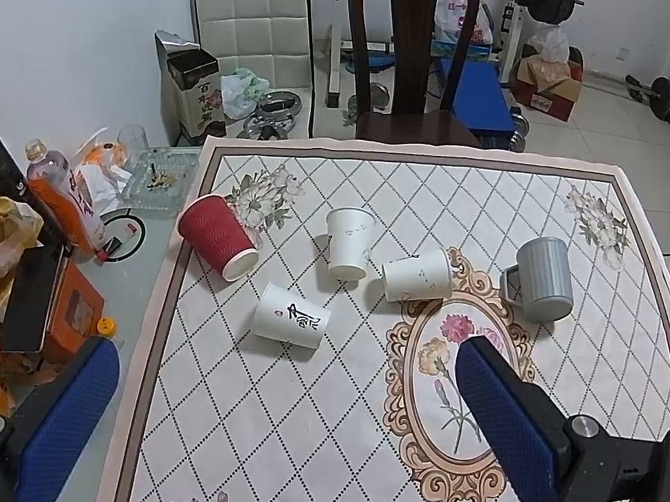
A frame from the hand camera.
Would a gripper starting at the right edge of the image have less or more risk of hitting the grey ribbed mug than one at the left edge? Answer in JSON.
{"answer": "more"}
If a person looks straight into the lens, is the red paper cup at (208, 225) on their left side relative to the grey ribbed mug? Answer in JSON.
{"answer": "no"}
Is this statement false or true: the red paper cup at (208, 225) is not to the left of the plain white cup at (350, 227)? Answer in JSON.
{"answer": "false"}
